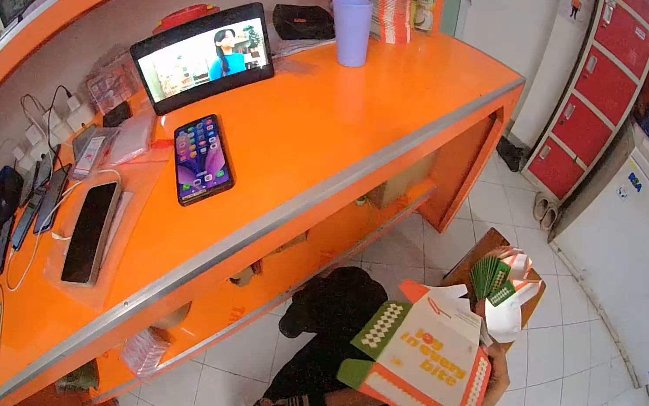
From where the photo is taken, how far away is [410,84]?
31.77 inches

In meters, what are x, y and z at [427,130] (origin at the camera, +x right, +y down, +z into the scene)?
(0.162, -0.115, 0.390)

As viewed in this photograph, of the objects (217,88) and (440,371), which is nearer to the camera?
(440,371)

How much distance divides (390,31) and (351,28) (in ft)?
0.76

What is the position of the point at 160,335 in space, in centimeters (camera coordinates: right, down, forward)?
(-60.4, 48.8, 77.2)

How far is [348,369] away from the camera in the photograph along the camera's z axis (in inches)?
8.88

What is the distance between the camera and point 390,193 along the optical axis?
1.09 meters

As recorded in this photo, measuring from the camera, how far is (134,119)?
1.396 ft

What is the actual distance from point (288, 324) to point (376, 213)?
1.884 feet

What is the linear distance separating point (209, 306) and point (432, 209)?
1036 mm

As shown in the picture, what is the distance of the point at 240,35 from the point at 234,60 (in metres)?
0.05

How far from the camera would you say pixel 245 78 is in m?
0.47

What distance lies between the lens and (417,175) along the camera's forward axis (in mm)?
1079

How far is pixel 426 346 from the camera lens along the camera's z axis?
0.25m

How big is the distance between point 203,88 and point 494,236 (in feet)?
2.90

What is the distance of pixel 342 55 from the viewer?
48.8 cm

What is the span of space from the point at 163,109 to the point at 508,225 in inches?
61.44

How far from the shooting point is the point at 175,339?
822mm

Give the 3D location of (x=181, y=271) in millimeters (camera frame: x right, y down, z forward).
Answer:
(-159, 74, 261)
